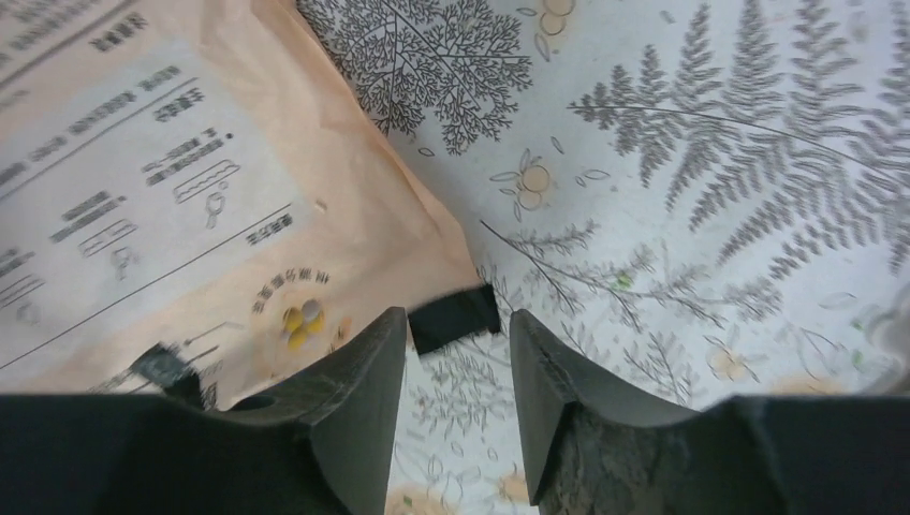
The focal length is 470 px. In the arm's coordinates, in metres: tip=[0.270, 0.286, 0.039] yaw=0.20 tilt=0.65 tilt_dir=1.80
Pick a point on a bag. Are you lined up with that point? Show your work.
Bag: pixel (222, 222)
Going straight down, the gripper lands at: (457, 314)
Offset right in the picture ≈ -0.089 m
Offset up in the picture ≈ 0.028 m
Picture right, in the arm's axes = (cos(yaw), sin(yaw)) = (cos(0.20), sin(0.20)) = (0.980, 0.199)
Picture up, in the arm's axes = (-sin(yaw), cos(yaw)) = (-0.199, 0.980)
Move = offset right × picture right + offset up × picture up = -0.089 × (0.980, 0.199) + 0.028 × (-0.199, 0.980) = (-0.093, 0.010) m
New position = tip + move = (0.270, 0.286) + (-0.093, 0.010) = (0.177, 0.296) m
Distance to move = √((-0.093)² + 0.010²) = 0.094 m
Lined up (within 0.02 m)? 0.094 ≥ 0.02, so no
